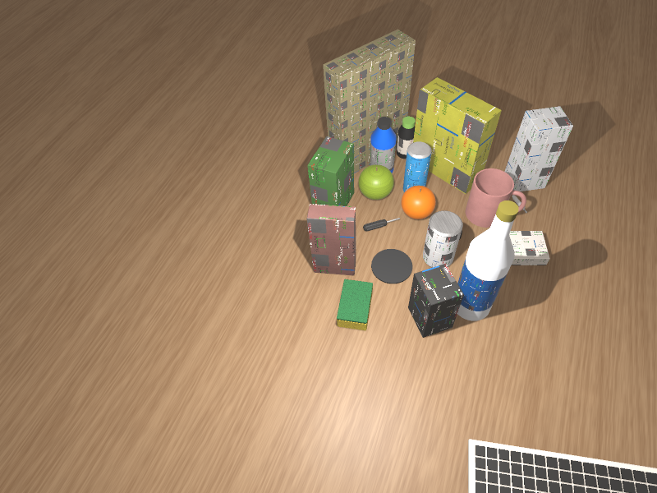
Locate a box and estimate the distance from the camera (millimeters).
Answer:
[332, 172], 1001 millimeters

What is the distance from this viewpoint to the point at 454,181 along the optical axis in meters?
1.158

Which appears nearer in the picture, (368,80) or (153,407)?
(153,407)

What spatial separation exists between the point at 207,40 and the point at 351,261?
104.0 centimetres

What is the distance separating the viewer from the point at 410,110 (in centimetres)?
134.6

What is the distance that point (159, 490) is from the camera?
80.8 centimetres

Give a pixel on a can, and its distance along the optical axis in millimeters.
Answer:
(416, 165), 1070 millimeters

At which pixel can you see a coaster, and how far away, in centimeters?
(392, 266), 104.1 centimeters

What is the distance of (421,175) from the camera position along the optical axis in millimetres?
1095

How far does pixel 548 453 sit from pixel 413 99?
96.2cm

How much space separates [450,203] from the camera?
1142mm

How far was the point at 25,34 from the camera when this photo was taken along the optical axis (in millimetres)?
1685

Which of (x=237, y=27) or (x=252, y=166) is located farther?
(x=237, y=27)

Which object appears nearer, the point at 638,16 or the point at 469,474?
the point at 469,474

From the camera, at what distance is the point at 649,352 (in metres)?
0.907

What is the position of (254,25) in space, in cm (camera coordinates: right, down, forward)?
(-25.2, -74.9, 164.3)

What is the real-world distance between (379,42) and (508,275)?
565mm

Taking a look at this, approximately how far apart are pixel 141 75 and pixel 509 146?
1.115 metres

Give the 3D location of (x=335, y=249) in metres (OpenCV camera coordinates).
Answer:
(0.014, 0.006, 0.966)

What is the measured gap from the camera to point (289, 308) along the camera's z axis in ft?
3.275
